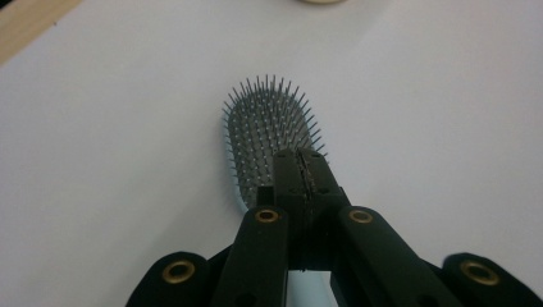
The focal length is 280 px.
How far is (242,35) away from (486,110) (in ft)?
0.764

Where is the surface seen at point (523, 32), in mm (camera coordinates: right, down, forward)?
(243, -117, 267)

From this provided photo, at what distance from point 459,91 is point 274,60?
6.68 inches

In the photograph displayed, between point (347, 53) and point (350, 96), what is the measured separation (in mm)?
47

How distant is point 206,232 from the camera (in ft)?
0.704

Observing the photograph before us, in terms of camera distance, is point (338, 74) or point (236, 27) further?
point (236, 27)

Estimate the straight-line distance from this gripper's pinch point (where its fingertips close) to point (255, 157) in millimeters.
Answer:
82

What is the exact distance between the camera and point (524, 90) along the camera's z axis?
0.812ft

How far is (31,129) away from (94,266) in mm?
139

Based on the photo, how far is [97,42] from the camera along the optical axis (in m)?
0.275

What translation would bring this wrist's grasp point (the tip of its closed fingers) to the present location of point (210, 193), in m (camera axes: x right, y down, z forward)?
(-0.059, 0.025, 0.110)

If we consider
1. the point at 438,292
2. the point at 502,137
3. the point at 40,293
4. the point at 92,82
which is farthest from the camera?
the point at 92,82

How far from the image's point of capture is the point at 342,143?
0.771 feet

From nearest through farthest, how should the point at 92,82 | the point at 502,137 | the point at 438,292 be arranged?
the point at 438,292 → the point at 502,137 → the point at 92,82

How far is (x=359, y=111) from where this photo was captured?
244 millimetres

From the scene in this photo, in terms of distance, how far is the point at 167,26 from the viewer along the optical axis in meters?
0.279

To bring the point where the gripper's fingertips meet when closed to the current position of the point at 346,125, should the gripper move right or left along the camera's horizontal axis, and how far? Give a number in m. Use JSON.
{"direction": "right", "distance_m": 0.055}

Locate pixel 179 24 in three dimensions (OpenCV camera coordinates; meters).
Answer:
(-0.093, -0.130, 0.279)

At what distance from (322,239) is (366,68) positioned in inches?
8.62

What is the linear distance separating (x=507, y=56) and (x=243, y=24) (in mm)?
253

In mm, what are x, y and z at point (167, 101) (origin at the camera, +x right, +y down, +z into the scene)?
(-95, -47, 252)

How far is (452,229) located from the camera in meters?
0.211

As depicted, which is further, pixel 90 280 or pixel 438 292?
pixel 90 280

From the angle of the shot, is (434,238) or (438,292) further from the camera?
(434,238)

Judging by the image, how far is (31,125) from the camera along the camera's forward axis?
0.247m

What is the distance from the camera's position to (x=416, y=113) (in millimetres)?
242

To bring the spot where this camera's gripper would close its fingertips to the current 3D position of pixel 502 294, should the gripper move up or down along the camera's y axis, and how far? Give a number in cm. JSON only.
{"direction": "down", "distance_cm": 1.8}
